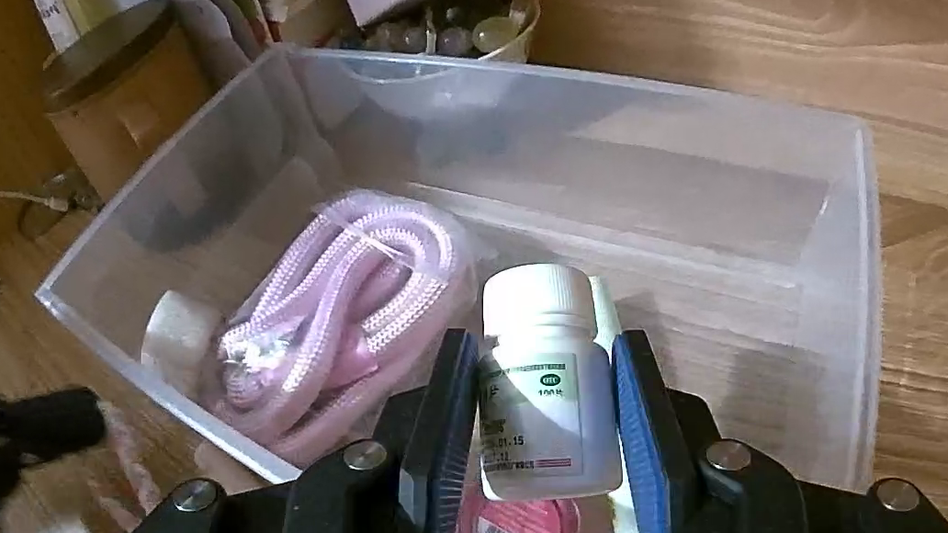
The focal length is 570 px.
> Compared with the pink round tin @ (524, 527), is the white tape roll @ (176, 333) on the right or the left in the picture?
left
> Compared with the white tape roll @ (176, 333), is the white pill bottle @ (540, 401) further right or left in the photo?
right
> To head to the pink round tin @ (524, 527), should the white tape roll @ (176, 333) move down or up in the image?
down
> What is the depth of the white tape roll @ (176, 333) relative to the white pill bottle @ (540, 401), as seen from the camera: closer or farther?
farther
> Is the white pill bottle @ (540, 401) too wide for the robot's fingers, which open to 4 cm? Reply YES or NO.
NO
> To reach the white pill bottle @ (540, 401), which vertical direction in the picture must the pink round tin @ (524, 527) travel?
up
